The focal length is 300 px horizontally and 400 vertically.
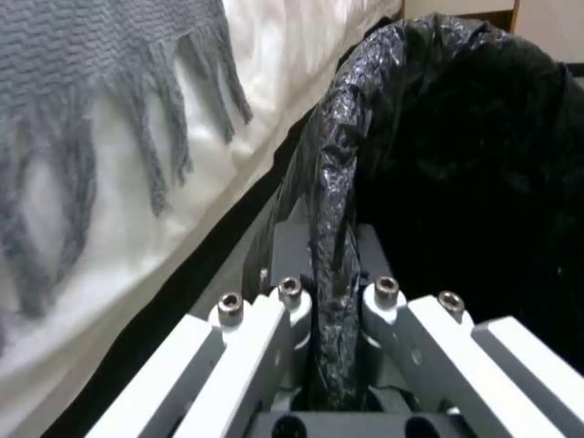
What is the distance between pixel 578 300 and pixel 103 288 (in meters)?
0.31

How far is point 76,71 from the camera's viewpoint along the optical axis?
0.673ft

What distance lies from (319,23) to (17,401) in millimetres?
528

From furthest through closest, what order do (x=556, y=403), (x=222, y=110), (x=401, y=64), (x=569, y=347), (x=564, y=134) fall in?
(x=222, y=110) → (x=569, y=347) → (x=564, y=134) → (x=401, y=64) → (x=556, y=403)

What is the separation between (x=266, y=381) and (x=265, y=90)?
13.93 inches

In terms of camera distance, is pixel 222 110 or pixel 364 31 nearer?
pixel 222 110

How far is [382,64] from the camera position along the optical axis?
0.13 m

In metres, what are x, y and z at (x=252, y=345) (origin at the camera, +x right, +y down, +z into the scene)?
(-0.010, 0.024, 0.074)

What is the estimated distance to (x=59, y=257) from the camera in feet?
0.64

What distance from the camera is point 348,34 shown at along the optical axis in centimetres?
71.8

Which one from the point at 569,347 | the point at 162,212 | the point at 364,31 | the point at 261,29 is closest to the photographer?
the point at 569,347

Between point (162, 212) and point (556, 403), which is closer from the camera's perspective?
point (556, 403)

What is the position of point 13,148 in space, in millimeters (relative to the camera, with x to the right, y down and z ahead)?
(-169, -32, 177)

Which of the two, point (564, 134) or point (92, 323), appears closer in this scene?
point (564, 134)

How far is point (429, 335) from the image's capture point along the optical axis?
72mm

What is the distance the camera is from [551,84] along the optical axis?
0.489ft

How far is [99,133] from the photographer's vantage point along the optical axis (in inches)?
8.54

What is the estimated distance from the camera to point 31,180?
0.603ft

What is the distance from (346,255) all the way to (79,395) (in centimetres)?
28.5

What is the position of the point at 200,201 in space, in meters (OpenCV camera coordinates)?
(-0.095, -0.013, 0.308)

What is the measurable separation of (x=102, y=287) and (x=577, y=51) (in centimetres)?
175.1

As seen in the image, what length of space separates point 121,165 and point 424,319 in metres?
0.23

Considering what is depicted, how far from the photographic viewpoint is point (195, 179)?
0.30 m
